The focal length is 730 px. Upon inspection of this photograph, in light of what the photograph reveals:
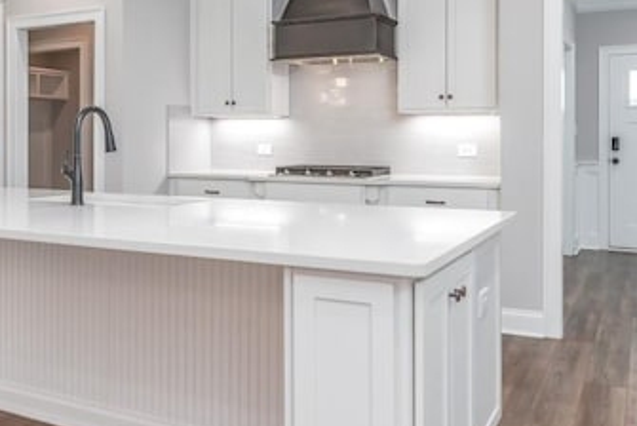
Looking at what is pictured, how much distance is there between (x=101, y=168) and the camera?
5155 millimetres

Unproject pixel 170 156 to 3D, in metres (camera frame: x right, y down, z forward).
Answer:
(-1.16, -0.44, 5.64)

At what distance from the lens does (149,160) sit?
17.7 feet

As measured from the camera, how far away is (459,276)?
211cm

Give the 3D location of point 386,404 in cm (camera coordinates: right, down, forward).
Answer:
(16, 45, 182)

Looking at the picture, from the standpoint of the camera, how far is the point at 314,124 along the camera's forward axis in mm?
5812

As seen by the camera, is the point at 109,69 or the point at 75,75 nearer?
the point at 109,69

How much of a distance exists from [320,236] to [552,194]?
269 cm

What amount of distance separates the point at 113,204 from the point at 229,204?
47 centimetres

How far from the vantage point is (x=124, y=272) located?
2665 millimetres

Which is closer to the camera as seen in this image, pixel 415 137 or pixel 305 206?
pixel 305 206

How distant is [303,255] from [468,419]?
84 centimetres

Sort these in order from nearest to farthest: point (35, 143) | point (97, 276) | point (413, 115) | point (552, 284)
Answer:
point (97, 276), point (552, 284), point (413, 115), point (35, 143)

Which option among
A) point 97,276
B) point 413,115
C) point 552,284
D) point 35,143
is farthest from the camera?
point 35,143

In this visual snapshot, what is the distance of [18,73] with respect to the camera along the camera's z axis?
5411 millimetres

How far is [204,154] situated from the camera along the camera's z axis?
6100mm

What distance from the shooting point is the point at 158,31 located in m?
5.36

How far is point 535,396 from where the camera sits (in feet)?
11.4

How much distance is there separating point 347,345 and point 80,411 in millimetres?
1447

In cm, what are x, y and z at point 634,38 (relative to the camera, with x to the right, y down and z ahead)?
(304, -171, 744)

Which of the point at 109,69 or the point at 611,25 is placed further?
the point at 611,25

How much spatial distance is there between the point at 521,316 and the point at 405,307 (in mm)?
2926

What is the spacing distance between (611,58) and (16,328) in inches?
256
